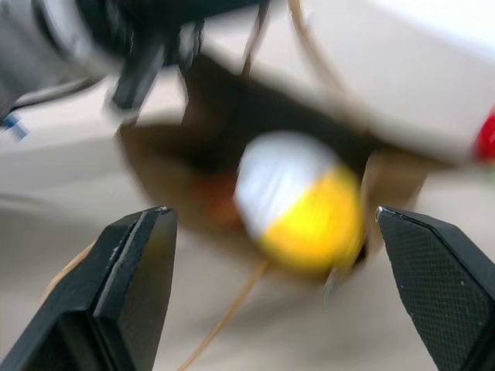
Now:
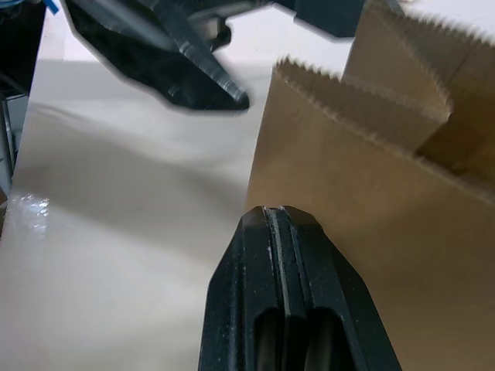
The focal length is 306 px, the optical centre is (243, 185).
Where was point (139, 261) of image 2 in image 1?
hidden
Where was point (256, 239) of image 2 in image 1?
on the gripper
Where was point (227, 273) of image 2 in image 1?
on the gripper
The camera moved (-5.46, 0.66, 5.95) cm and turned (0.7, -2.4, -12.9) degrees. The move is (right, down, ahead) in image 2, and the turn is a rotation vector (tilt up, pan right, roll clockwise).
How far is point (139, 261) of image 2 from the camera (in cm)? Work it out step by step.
Match in image 1: hidden, so can't triangulate
Depth by eye ~ 17.7 cm
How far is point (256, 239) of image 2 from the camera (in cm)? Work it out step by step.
Match in image 1: it moves with the camera, so can't triangulate
Depth by eye ~ 6.9 cm
